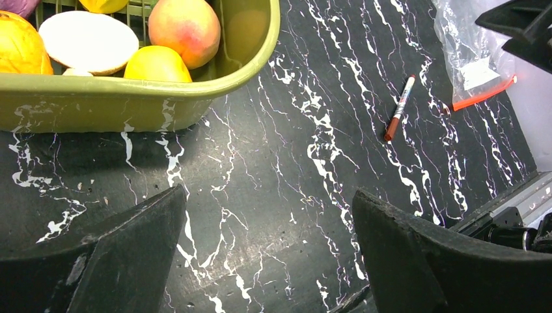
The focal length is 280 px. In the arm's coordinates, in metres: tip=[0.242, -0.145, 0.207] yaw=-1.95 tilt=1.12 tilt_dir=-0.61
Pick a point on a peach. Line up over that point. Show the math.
Peach: pixel (183, 23)
Where the gripper would land: (200, 206)
Gap right in the image ≈ -0.041 m
Gap up in the image ≈ 0.165 m
Image right, in the arm's axes = (cos(yaw), sin(yaw)) = (cos(-1.95), sin(-1.95)) = (-0.370, -0.929)
Image up, in the arm's axes = (-sin(yaw), cos(yaw)) = (0.929, -0.370)
Move = gap right · image right + gap up · image up = -0.041 · (-0.370, -0.929) + 0.165 · (0.929, -0.370) = (0.168, -0.023) m
Goal = tip + move = (0.242, -0.145) + (0.168, -0.023) = (0.410, -0.168) m
Length of the move = √(0.168² + (-0.023)²) = 0.170 m
Lined up before the move (within 0.02 m)? 0.170 ≥ 0.02, so no
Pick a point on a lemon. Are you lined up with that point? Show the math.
Lemon: pixel (155, 63)
Where the gripper would land: (200, 206)
Gap right in the image ≈ -0.061 m
Gap up in the image ≈ 0.120 m
Image right, in the arm's axes = (cos(yaw), sin(yaw)) = (cos(-1.95), sin(-1.95)) = (-0.370, -0.929)
Image up, in the arm's axes = (-sin(yaw), cos(yaw)) = (0.929, -0.370)
Move = gap right · image right + gap up · image up = -0.061 · (-0.370, -0.929) + 0.120 · (0.929, -0.370) = (0.134, 0.012) m
Goal = tip + move = (0.242, -0.145) + (0.134, 0.012) = (0.376, -0.133) m
Length of the move = √(0.134² + 0.012²) = 0.135 m
Lined up (within 0.02 m)? 0.135 ≥ 0.02, so no
